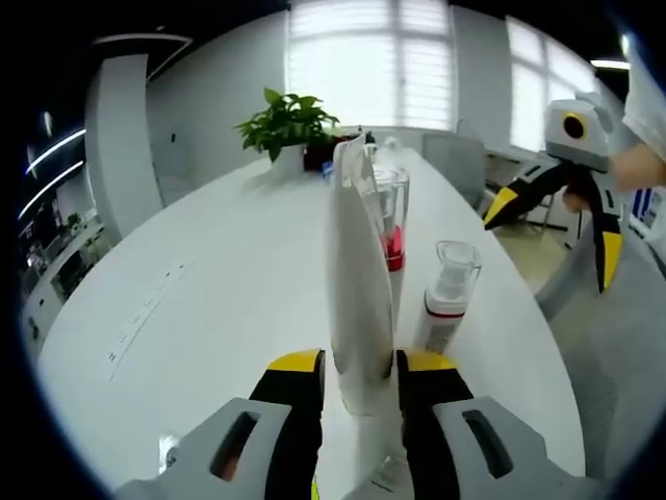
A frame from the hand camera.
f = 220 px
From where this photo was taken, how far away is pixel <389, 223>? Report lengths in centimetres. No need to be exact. Depth: 11 cm.
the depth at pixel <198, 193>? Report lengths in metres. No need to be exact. That's 0.81 m.
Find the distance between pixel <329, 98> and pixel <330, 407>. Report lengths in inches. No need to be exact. My estimate is 89 in.
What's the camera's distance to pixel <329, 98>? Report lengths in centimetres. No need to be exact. I'd say 171 cm.
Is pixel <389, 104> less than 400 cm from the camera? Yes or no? Yes
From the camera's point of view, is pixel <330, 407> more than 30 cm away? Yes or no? No
